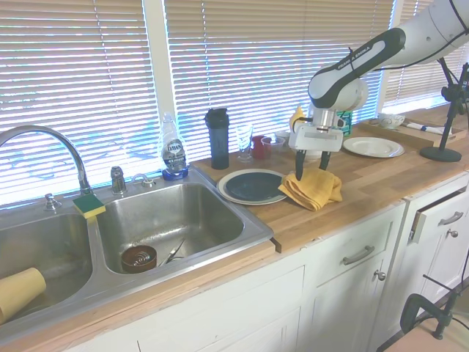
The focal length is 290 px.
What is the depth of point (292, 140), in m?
0.88
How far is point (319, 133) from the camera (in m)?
0.91
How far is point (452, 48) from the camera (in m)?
0.60
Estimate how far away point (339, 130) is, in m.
0.93
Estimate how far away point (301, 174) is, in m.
0.92
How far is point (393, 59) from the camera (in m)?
0.64
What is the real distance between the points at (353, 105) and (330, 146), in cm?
17.2
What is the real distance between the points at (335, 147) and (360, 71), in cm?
31.6
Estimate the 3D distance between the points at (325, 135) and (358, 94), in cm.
17.5
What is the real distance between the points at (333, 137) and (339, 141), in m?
0.03
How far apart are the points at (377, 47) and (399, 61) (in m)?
0.06
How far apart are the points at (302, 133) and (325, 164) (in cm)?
16.0
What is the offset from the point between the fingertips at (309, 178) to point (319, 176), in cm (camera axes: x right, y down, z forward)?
3.6, -0.7, 1.7
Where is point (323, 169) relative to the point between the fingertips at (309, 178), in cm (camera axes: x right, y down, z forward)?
4.7, -2.9, 0.5
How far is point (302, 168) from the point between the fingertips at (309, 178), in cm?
6.2
